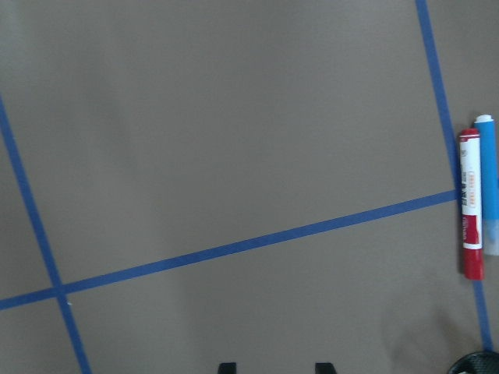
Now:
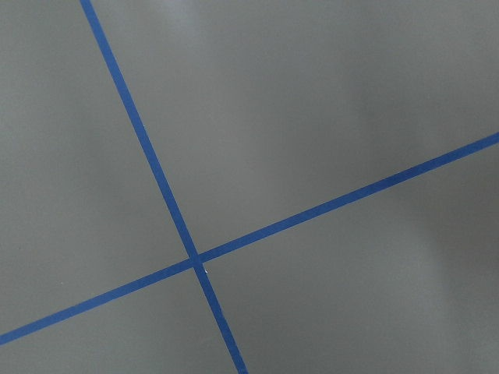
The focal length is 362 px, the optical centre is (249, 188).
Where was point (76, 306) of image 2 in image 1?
out of view
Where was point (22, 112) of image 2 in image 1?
out of view
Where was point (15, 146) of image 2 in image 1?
out of view
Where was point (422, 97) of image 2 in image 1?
[346, 155]
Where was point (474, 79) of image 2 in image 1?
[404, 143]
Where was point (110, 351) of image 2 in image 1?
out of view
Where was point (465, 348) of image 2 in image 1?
out of view
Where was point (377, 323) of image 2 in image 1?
out of view
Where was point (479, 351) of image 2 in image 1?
out of view
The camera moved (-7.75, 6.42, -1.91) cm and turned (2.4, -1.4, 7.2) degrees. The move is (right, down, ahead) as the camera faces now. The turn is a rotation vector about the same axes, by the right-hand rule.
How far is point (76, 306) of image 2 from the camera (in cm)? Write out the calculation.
Match in image 1: out of view, so can't triangulate
Estimated depth ~ 38.4 cm
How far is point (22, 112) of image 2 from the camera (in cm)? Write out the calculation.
Match in image 1: out of view, so can't triangulate
Estimated depth ~ 37.3 cm
